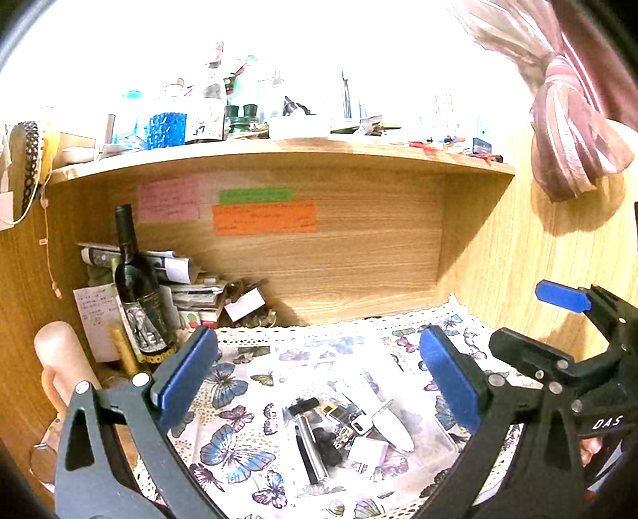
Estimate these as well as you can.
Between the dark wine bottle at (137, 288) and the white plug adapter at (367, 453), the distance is 0.351m.
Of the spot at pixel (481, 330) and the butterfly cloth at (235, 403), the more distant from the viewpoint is the spot at pixel (481, 330).
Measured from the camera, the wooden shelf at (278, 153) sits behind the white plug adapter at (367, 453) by 0.064m.
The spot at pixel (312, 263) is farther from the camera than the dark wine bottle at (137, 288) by 0.238m.
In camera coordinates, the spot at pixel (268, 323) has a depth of 0.445m.
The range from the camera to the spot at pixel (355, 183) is 0.478m.
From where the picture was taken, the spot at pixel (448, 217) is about 0.516m away.
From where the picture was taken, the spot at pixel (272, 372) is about 0.352m away.
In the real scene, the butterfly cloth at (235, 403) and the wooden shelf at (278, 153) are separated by 0.335m, point to point.
